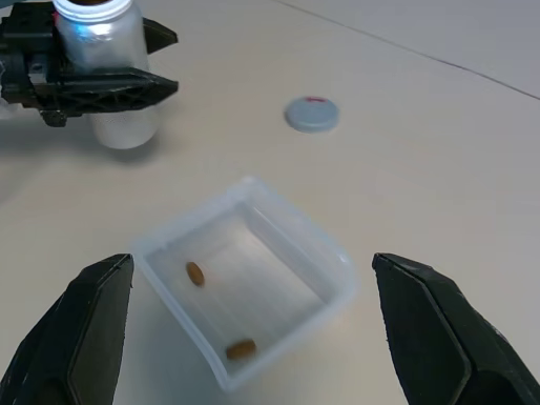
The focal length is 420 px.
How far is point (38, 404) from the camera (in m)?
0.07
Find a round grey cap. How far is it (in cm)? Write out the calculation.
Pixel: (311, 116)
Edge pixels: (284, 114), (338, 114)
Size in the image = 338 - 284 = 54 px
Physical size ~ 5.1 cm
Depth = focal length * physical size / size in the image = 420 * 5.1 / 54 = 39.7 cm
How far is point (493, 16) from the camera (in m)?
0.50
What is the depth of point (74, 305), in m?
0.09
